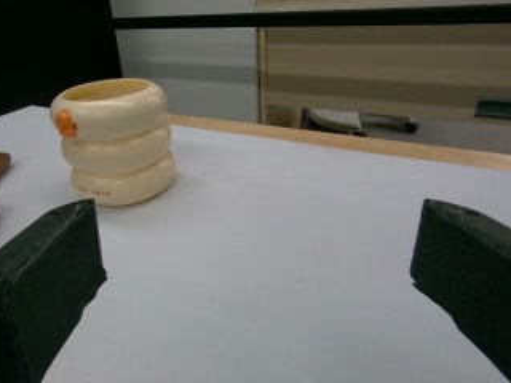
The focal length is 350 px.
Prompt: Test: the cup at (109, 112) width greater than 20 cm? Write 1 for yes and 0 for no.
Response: 0

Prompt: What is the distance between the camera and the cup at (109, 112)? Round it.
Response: 28 cm

